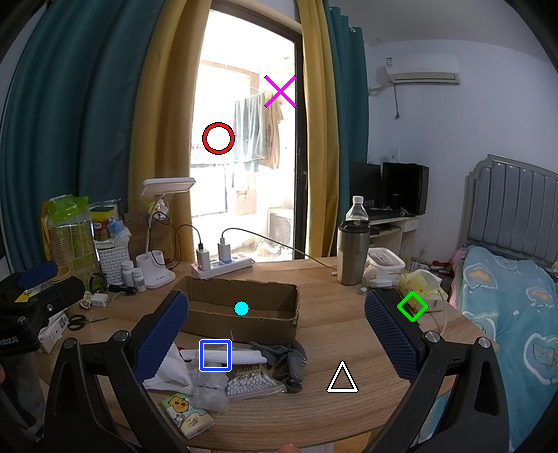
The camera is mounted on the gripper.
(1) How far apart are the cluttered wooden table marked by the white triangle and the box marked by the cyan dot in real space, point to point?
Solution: Roughly 27.0 cm.
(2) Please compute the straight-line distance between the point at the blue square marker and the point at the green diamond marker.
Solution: Roughly 42.3 cm.
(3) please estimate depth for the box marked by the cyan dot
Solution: Roughly 45.9 cm.
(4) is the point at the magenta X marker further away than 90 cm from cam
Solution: Yes.
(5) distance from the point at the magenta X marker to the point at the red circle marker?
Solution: Roughly 73.3 cm.
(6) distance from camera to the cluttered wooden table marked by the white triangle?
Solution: Roughly 26.7 cm.
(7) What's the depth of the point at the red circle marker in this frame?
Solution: Roughly 187.8 cm.
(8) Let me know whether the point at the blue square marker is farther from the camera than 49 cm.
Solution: No.
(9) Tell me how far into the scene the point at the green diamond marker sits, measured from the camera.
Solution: Roughly 39.6 cm.
